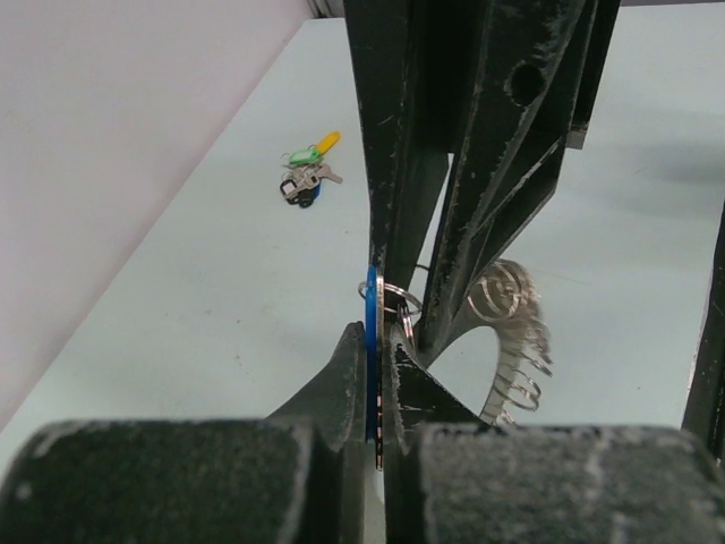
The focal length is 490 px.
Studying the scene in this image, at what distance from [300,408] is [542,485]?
0.058 metres

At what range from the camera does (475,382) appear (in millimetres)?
447

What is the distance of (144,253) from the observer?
71.6 cm

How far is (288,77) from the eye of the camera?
831 mm

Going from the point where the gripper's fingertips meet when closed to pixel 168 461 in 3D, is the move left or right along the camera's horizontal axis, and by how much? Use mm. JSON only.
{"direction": "left", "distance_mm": 18}

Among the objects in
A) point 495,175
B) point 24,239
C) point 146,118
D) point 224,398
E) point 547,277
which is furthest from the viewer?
point 146,118

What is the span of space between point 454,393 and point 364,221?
24.6 cm

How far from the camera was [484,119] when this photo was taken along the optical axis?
11.9cm

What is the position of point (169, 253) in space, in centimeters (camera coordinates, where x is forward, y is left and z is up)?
(69.8, 27.1, 2.6)

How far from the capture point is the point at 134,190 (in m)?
0.716

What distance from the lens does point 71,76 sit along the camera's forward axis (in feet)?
2.026

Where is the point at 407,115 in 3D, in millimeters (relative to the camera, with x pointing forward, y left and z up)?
(129, -12, 42)

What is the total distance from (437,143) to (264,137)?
0.655 meters

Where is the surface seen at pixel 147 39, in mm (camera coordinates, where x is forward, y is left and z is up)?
(685, 297, 323)

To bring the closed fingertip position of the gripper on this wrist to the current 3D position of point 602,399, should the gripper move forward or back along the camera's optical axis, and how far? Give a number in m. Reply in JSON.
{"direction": "forward", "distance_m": 0.252}

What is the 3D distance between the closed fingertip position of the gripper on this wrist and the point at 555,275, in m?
0.375

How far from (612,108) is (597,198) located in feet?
0.446

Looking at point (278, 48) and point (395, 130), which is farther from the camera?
point (278, 48)

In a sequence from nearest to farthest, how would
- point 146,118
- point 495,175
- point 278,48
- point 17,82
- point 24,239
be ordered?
1. point 495,175
2. point 17,82
3. point 24,239
4. point 146,118
5. point 278,48

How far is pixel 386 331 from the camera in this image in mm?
134

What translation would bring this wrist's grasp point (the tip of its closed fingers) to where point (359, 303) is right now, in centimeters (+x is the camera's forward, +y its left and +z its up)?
(39.0, 0.7, -1.5)

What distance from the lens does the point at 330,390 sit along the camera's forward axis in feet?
0.302

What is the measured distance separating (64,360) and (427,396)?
0.702m

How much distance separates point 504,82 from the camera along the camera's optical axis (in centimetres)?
11.4

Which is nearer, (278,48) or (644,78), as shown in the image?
(644,78)

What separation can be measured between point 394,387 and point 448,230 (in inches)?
2.09
